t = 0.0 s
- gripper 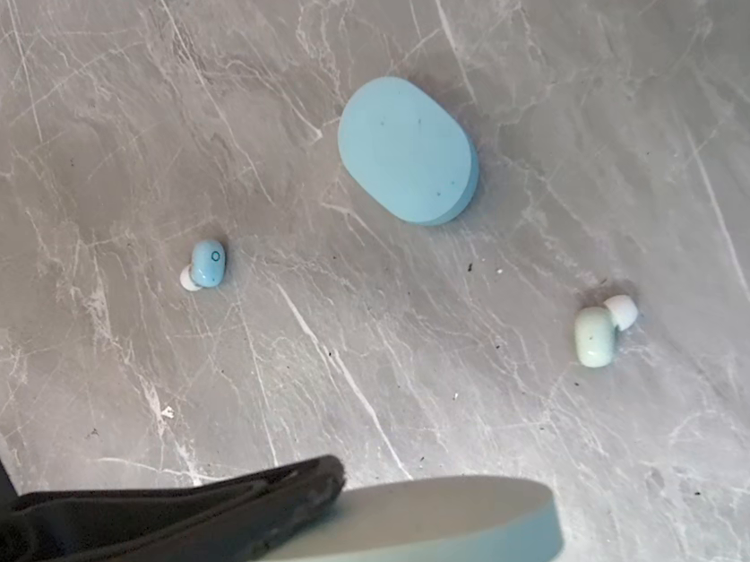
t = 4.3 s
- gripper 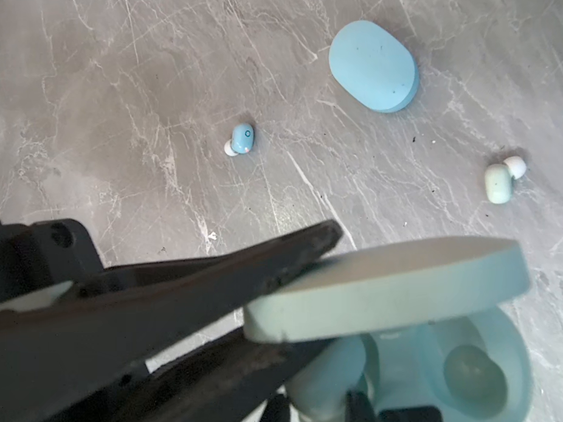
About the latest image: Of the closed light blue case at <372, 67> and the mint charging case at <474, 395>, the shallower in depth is the mint charging case.
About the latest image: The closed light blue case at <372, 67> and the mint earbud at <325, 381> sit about 19.1 centimetres from each other.
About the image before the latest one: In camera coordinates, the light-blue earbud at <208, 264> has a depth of 28.6 centimetres.
